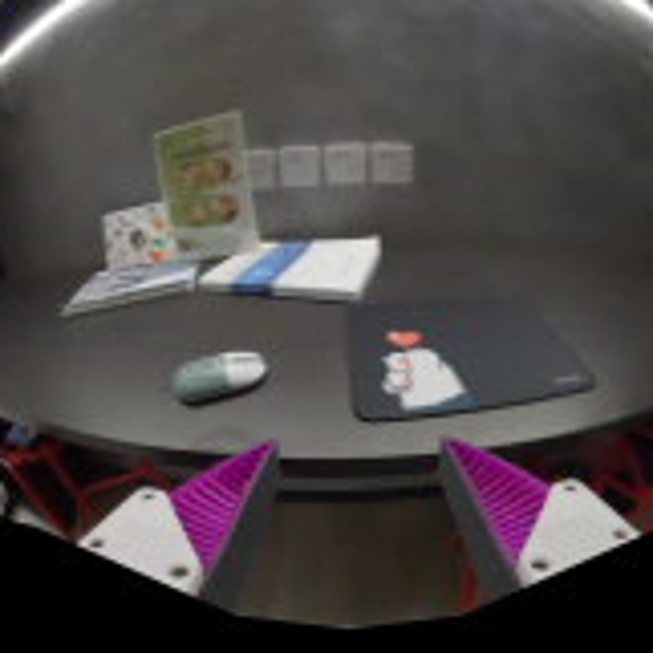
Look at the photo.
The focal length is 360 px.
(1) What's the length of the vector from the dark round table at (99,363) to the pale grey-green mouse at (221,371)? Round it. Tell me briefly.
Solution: About 23 centimetres, straight-line.
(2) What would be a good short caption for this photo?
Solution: Gripper facing a dark desk with papers and a paw-print mat
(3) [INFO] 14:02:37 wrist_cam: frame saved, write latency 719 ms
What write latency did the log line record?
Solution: The log recorded a write latency of 719 ms.
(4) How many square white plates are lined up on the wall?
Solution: There are four white plates on the wall.
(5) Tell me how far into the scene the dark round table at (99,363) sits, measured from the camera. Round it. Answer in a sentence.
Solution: It's about 44 centimetres away.
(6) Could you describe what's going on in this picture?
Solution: A gripper with two magenta-lined fingers is held in front of a dark table against a grey wall. On the table are a dark mat with a cat paw design, a rounded green and white object that looks like a computer mouse, and some papers and booklets. A green sign with round pictures stands at the back.
